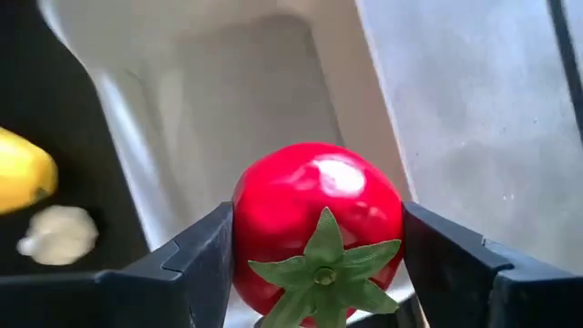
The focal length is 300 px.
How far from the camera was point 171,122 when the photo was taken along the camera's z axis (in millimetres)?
203

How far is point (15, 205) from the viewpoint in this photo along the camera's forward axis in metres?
0.163

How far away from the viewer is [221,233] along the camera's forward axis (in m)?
0.081

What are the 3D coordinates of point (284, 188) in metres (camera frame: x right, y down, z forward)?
(-0.004, 0.007, 0.092)

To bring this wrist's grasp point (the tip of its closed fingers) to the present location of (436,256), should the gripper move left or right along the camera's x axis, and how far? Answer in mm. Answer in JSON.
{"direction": "right", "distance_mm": 27}

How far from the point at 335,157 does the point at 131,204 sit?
167 millimetres

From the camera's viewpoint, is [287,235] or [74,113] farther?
[74,113]

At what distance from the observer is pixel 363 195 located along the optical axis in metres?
0.092

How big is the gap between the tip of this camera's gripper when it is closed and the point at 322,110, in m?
0.120

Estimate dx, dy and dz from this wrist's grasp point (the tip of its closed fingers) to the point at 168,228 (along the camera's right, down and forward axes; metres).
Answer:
(-0.099, 0.025, 0.093)

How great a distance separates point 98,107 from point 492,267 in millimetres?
232

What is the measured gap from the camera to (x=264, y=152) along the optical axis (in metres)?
0.211

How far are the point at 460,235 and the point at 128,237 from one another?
0.677 ft

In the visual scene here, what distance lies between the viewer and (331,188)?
9.1 cm

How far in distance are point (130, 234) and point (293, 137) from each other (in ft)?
0.434

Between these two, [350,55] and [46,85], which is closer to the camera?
[350,55]

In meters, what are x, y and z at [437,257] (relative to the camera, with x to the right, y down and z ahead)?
(0.038, 0.025, 0.079)

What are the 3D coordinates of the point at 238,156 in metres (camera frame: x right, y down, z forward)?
(-0.041, -0.006, 0.209)

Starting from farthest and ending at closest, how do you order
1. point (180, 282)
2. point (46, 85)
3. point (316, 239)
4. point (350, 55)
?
point (46, 85) > point (350, 55) > point (316, 239) > point (180, 282)

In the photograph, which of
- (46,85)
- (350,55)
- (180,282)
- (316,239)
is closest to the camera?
(180,282)

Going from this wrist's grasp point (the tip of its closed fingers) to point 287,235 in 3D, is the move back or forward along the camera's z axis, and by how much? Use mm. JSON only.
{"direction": "back", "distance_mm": 21}

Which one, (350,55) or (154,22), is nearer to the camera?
(350,55)

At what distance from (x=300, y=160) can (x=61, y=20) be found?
210 millimetres

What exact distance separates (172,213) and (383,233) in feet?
0.519

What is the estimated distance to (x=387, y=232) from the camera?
9.3 centimetres

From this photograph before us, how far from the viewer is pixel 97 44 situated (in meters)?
0.200

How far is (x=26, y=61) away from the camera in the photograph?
0.194 meters
